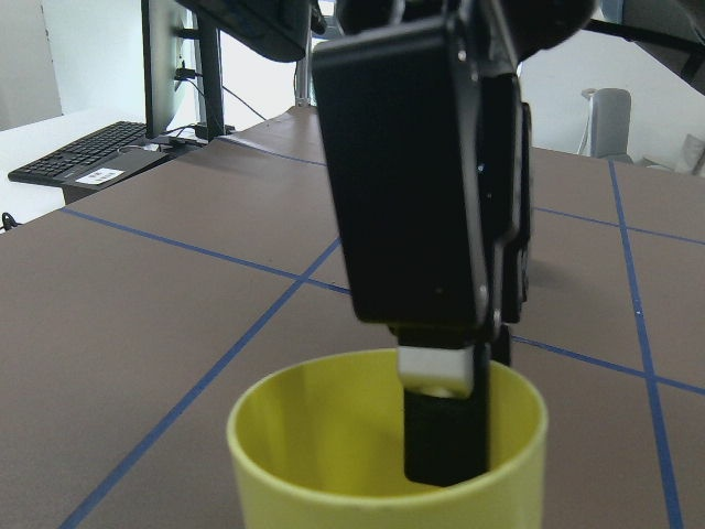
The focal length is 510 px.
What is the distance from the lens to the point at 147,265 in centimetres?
63.8

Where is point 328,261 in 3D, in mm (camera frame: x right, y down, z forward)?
(-32, -7, 680)

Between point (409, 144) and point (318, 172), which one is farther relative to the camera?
point (318, 172)

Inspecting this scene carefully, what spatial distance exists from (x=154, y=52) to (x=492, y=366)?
93.3cm

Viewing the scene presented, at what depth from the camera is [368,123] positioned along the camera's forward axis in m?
0.112

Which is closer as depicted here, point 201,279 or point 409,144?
point 409,144

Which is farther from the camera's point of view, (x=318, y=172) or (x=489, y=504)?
(x=318, y=172)

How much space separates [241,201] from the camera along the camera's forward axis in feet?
2.698

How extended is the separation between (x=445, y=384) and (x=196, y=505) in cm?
29.9

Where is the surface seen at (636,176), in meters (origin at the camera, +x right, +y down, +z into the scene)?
(0.609, -0.193, 1.096)

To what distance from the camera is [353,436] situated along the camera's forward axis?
0.154 meters

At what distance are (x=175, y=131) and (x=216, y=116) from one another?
0.123 metres

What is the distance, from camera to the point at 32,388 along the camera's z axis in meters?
0.449

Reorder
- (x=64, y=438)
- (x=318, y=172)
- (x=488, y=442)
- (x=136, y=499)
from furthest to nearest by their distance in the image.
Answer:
(x=318, y=172)
(x=64, y=438)
(x=136, y=499)
(x=488, y=442)

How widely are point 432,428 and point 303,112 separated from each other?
4.127 feet

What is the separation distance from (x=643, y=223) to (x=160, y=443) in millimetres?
838

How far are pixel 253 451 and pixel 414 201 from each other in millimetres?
72

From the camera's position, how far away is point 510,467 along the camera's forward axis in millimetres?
102

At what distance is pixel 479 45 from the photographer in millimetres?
125

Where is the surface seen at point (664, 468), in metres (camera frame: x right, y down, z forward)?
(0.263, 0.170, 0.428)

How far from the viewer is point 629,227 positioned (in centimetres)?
86.4

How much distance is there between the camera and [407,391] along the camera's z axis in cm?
14.8

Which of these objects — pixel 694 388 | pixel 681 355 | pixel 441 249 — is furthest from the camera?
pixel 681 355
